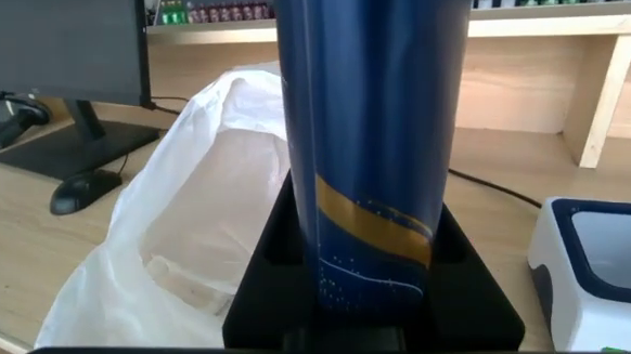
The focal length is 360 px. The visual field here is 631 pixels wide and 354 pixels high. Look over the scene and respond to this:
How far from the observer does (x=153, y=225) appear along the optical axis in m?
0.30

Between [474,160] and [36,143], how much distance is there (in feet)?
2.42

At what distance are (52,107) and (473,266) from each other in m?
0.93

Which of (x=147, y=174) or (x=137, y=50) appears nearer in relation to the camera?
(x=147, y=174)

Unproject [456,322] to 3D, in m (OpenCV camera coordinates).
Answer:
(0.026, 0.027, 0.065)

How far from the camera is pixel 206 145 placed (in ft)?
1.13

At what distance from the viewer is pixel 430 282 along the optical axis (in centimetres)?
7.3

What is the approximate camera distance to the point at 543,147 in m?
0.47

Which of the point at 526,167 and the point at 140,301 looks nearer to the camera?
the point at 140,301

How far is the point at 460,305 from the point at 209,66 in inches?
27.14

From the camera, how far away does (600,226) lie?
24.2 centimetres

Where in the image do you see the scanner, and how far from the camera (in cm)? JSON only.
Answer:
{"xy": [609, 261], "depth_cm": 22.1}

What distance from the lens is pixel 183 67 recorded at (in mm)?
698

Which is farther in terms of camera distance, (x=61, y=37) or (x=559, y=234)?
(x=61, y=37)

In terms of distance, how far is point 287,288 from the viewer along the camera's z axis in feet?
0.24

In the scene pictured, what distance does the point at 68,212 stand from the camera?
45.4 centimetres

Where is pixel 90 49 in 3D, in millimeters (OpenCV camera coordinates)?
(-303, -172, 484)

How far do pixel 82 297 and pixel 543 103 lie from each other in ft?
1.83
